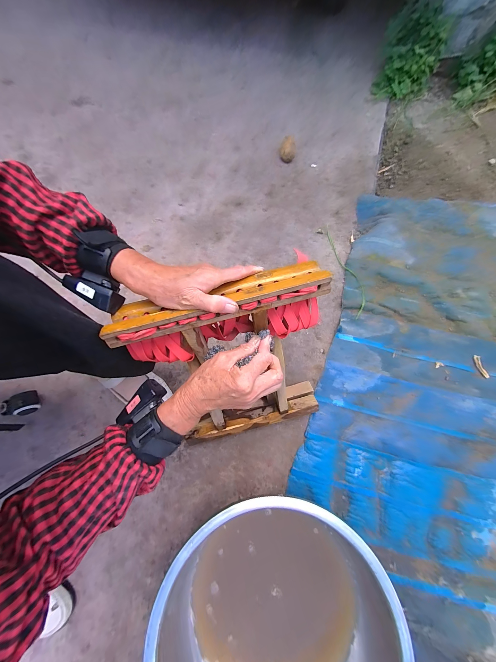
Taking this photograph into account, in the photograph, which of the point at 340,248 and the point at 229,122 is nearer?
the point at 340,248

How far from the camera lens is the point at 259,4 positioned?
91.8 centimetres

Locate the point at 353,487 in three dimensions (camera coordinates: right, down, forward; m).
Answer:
(0.233, 0.346, 0.496)

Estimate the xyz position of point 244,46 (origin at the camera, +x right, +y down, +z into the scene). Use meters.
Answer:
(-0.013, -1.126, 0.889)

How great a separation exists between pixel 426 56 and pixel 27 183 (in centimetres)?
124.6

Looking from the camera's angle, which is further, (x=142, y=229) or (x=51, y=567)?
(x=142, y=229)

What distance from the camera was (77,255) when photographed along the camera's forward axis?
0.265 m

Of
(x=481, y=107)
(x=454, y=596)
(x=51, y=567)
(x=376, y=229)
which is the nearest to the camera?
(x=51, y=567)

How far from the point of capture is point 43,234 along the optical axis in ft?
0.856

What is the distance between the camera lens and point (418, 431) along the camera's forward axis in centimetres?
51.0

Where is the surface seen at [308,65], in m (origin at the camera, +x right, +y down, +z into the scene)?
(0.243, -1.066, 0.902)

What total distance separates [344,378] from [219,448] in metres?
0.346

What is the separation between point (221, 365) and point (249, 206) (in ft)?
2.010

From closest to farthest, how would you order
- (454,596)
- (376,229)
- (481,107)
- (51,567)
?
(51,567), (454,596), (376,229), (481,107)

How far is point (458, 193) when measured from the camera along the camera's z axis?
0.715m

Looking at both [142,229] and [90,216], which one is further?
[142,229]

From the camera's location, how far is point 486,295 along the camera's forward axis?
0.609 metres

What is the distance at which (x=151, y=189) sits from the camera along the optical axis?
0.731m

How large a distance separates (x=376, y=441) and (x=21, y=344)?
2.105 feet

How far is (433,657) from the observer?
41.7 centimetres

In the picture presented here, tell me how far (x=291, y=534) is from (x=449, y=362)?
542mm

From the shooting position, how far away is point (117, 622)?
17.04 inches

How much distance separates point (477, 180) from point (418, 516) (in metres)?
0.991
